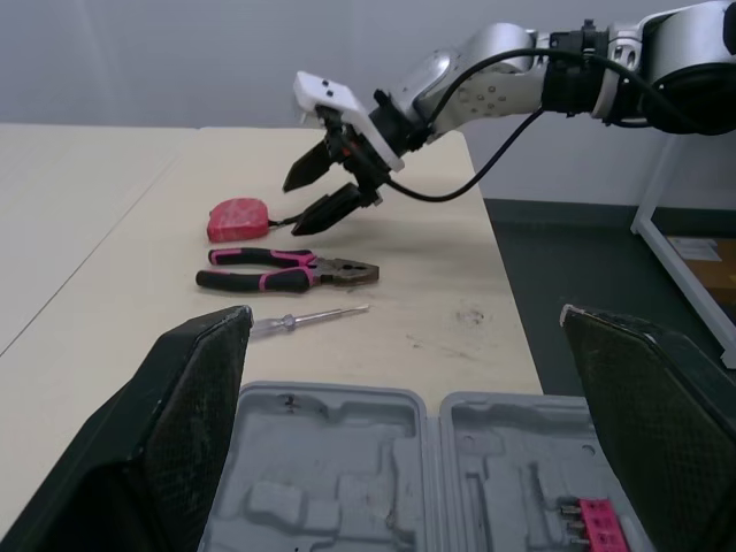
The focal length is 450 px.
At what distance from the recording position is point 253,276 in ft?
1.251

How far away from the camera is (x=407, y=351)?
1.106ft

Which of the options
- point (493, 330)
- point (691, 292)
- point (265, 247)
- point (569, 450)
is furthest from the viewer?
point (691, 292)

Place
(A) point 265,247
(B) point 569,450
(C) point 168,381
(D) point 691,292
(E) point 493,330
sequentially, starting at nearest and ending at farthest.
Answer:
1. (C) point 168,381
2. (B) point 569,450
3. (E) point 493,330
4. (A) point 265,247
5. (D) point 691,292

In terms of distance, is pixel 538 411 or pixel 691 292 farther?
pixel 691 292

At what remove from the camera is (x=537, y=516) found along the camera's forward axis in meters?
0.234

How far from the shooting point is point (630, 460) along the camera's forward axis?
76mm

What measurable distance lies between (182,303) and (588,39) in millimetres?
369

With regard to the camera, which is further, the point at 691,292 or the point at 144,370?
the point at 691,292

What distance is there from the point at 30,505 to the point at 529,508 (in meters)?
0.241

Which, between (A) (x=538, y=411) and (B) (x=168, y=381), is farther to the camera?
(A) (x=538, y=411)

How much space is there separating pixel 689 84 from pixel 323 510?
32.9 cm

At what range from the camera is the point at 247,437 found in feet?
0.887

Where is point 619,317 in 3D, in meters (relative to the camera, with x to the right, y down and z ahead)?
(0.047, 0.007, 0.085)

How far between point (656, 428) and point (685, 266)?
162.0cm

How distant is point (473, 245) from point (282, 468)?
0.274 m

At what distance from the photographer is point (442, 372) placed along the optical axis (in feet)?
1.058

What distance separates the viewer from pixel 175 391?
0.064m

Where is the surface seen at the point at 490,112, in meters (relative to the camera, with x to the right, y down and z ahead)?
(0.093, -0.130, 0.350)

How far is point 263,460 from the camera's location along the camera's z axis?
0.259 metres

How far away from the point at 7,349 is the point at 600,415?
16.57 inches

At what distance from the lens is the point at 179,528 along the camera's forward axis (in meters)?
0.063

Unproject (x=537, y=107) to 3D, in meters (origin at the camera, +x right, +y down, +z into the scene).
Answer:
(0.126, -0.130, 0.340)
